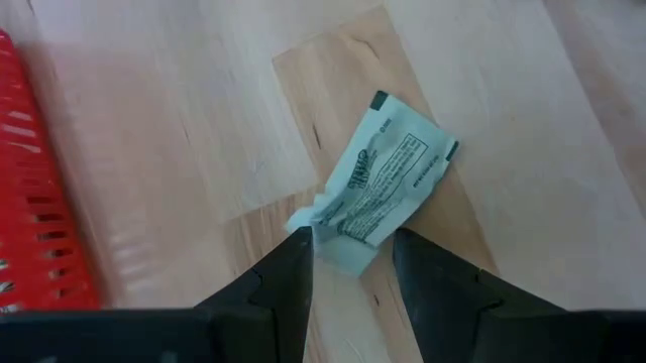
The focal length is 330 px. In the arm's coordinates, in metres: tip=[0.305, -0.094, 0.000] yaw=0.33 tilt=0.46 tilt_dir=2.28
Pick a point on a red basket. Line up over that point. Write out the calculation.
Red basket: at (45, 280)
Where the gripper would land: (355, 241)
Gap right in the image ≈ -0.104 m
Gap up in the image ≈ -0.013 m
Image right, in the arm's axes = (cos(yaw), sin(yaw)) = (cos(0.33), sin(0.33)) = (0.946, 0.324)
Image up, in the arm's axes = (-sin(yaw), cos(yaw)) = (-0.324, 0.946)
Move = gap right × image right + gap up × image up = -0.104 × (0.946, 0.324) + (-0.013) × (-0.324, 0.946) = (-0.094, -0.046) m
Target = tip + move = (0.305, -0.094) + (-0.094, -0.046) = (0.211, -0.140) m
Distance to move = √((-0.094)² + (-0.046)²) = 0.105 m
Lined up to begin with (within 0.02 m)? 0.105 ≥ 0.02, so no
